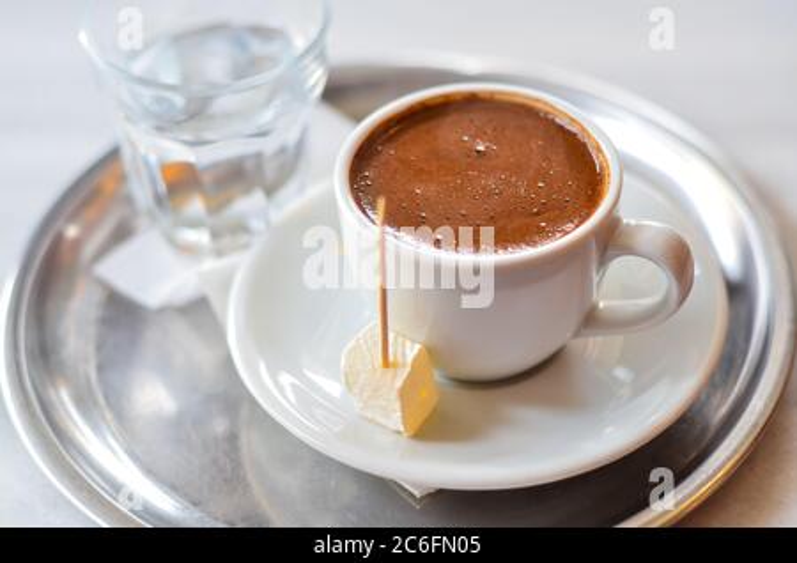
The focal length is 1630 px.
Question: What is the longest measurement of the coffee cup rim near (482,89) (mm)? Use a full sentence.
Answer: Along its longest axis, the coffee cup rim near (482,89) measures 68mm.

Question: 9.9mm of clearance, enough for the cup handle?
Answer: No

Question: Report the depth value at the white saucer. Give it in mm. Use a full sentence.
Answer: Measured from the camera, the white saucer is 387mm away.

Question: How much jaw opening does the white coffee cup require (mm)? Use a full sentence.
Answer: For the white coffee cup, the width is 67mm.

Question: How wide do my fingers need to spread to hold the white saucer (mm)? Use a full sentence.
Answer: The real width of the white saucer is roughly 113mm.

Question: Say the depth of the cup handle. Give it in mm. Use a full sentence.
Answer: Looking through the camera, the cup handle is about 390mm away.

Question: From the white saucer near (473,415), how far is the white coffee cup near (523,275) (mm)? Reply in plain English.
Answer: Straight-line distance, the white saucer near (473,415) to the white coffee cup near (523,275): 39mm.

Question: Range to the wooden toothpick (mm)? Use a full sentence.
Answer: The depth of the wooden toothpick is 368mm.

